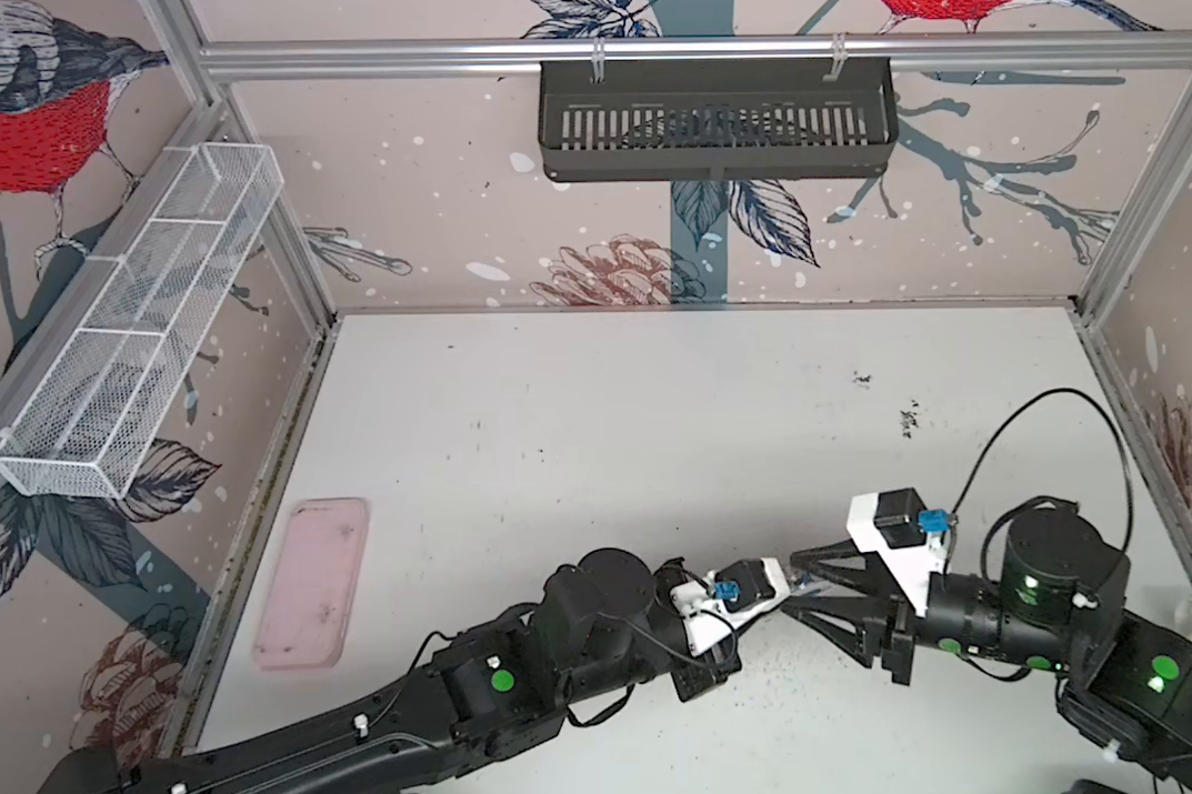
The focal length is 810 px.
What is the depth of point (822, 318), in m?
1.282
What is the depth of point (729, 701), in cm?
86.4
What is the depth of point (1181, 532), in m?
1.040
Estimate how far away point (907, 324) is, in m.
1.276
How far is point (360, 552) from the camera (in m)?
0.982
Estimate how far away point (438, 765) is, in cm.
51.6
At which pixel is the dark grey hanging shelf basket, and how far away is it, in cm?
(599, 119), 97.3 cm
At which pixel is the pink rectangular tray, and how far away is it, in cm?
(304, 619), 90.3 cm
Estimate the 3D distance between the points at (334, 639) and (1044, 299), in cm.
113.0
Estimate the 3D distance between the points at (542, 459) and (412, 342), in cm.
31.2
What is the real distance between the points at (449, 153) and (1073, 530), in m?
0.903
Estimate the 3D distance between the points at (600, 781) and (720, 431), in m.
0.465
